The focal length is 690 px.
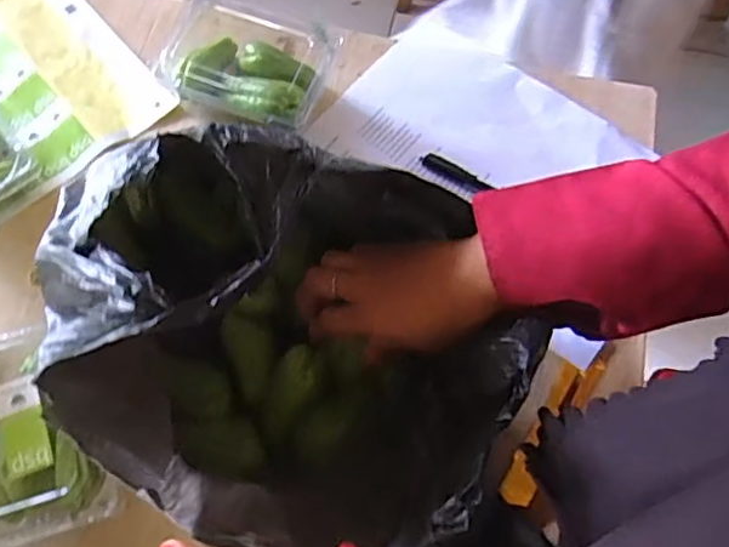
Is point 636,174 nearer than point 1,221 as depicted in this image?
Yes

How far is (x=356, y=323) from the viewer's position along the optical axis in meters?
0.440

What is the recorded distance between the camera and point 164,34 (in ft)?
2.053

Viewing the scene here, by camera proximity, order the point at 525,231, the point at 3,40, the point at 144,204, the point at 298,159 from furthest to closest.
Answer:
1. the point at 3,40
2. the point at 144,204
3. the point at 525,231
4. the point at 298,159

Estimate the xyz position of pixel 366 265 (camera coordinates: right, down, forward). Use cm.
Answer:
(0.1, -0.6, 44.5)

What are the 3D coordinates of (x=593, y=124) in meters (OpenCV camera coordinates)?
(0.202, -0.133, 0.620)

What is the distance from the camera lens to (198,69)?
0.539m

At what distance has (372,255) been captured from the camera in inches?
17.65

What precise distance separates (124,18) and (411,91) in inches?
11.11

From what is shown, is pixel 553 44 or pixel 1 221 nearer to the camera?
pixel 1 221

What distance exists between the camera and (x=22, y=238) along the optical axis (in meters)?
0.547

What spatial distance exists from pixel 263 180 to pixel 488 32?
0.847 meters

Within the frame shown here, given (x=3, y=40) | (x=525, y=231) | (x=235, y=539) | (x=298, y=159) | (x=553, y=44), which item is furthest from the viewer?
(x=553, y=44)

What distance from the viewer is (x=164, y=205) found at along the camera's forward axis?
0.520 metres

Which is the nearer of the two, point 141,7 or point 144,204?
point 144,204

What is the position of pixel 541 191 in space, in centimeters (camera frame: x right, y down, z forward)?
(10.9, -5.1, 43.1)

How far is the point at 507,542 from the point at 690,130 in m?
1.298

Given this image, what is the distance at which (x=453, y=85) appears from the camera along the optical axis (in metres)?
0.627

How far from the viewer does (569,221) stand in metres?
0.400

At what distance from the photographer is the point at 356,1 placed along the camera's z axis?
1.622 meters

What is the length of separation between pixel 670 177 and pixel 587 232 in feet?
0.188

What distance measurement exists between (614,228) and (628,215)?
1.2cm

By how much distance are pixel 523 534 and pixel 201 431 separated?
0.225 meters
